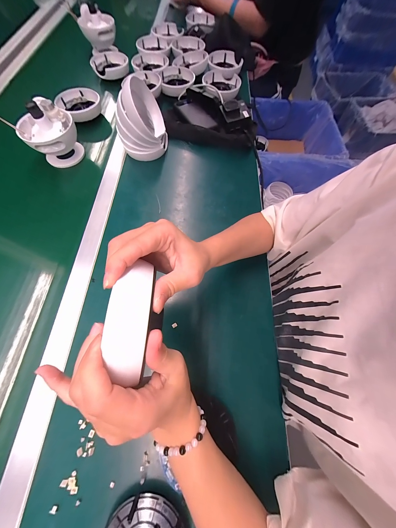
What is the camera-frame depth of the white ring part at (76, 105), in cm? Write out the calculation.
Edges: (54, 103), (101, 103)
Physical span parallel to the image plane ~ 13.1 cm
Span in pixels = 101 - 54 = 47 px
Focal length ~ 180 px
Distance = focal length * physical span / span in pixels = 180 * 13.1 / 47 = 50.2 cm
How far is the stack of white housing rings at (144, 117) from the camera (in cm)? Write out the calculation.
Edges: (129, 75), (150, 161)
Physical span parallel to the image plane ~ 20.5 cm
Span in pixels = sqrt((150 - 129)**2 + (161 - 75)**2) = 89 px
Distance = focal length * physical span / span in pixels = 180 * 20.5 / 89 = 41.5 cm
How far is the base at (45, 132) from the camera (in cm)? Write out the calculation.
Edges: (26, 105), (84, 154)
Physical span parallel to the image plane ~ 18.1 cm
Span in pixels = sqrt((84 - 26)**2 + (154 - 105)**2) = 76 px
Distance = focal length * physical span / span in pixels = 180 * 18.1 / 76 = 42.9 cm
